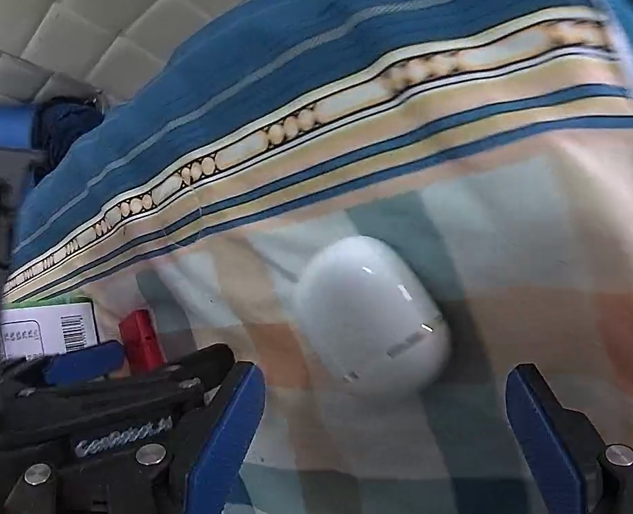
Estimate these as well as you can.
- i need the depth for the white rounded earbud case
- 115 mm
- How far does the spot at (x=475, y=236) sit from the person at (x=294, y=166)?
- There isn't a person in this view.
